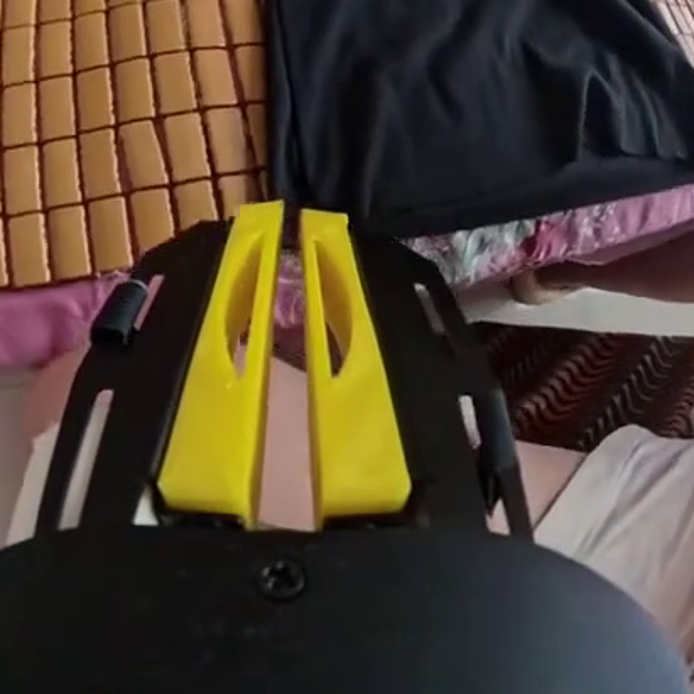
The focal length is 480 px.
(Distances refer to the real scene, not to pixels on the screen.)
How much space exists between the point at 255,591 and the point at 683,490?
312 mm

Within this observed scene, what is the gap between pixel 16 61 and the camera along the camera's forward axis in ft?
0.727

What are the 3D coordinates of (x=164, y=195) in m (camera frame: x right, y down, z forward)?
(-0.107, -0.086, 0.255)

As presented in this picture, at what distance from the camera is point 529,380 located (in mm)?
603

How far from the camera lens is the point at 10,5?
21.3cm

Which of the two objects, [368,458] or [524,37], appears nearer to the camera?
[368,458]

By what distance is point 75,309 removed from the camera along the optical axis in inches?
10.18

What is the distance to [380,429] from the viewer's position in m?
0.077

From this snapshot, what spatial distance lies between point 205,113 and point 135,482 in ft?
0.839

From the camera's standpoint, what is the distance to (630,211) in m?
0.390

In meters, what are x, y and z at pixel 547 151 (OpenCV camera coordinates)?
(0.157, -0.139, 0.324)

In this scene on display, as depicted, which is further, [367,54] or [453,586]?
[367,54]

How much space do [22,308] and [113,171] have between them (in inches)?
4.03

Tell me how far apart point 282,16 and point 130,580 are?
32.0 centimetres

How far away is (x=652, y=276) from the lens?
0.682 meters

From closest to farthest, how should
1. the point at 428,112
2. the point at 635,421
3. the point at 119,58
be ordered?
the point at 119,58 → the point at 428,112 → the point at 635,421

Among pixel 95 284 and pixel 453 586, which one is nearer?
pixel 453 586

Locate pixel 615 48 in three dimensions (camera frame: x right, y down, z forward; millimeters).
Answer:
(259, -252, 341)

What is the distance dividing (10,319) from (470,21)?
1.275 ft

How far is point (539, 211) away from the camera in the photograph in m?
0.332

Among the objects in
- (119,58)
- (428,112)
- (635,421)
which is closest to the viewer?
(119,58)

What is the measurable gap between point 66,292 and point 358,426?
24.4 centimetres

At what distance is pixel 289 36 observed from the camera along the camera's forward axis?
0.261 m
